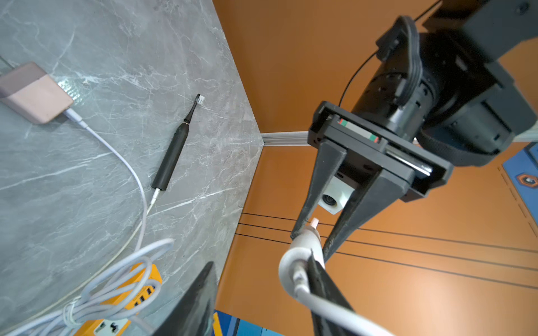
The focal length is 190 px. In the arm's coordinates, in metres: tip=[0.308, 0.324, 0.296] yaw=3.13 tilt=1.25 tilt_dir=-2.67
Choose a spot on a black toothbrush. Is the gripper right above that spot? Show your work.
Black toothbrush: pixel (171, 156)
Where the gripper would land: (8, 213)
Error right in the image ~ 0.185 m
Error up in the image ~ 0.060 m
Image right, in the arm's axes = (cos(yaw), sin(yaw)) = (cos(3.13), sin(3.13)) = (-1.000, 0.012)
Image up, in the arm's axes = (-sin(yaw), cos(yaw)) = (-0.012, -1.000)
Move = error right * image right + error up * image up = 0.185 * (-1.000, 0.012) + 0.060 * (-0.012, -1.000) = (-0.186, -0.058) m
Goal = tip + move = (0.308, 0.324) + (-0.186, -0.058) = (0.122, 0.266) m
Distance to move = sqrt((-0.186)**2 + (-0.058)**2) = 0.195 m
Lined up (within 0.02 m)? 0.195 >= 0.02, so no
